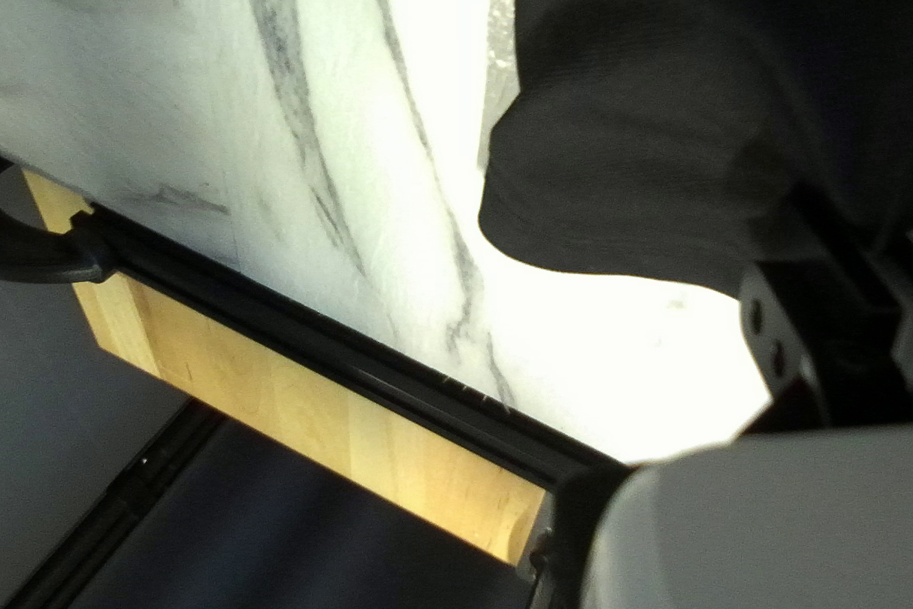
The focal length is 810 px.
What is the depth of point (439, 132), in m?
0.235
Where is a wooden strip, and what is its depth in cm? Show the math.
Location: (309, 413)
Opposite edges: (76, 291), (530, 528)
Span in the image = sqrt((530 - 76)^2 + (528 - 291)^2) = 512 px
Real span: about 28.6 cm
Depth = focal length * real span / span in the image = 810 * 28.6 / 512 = 45.2 cm
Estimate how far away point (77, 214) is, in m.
0.361
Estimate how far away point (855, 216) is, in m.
0.140
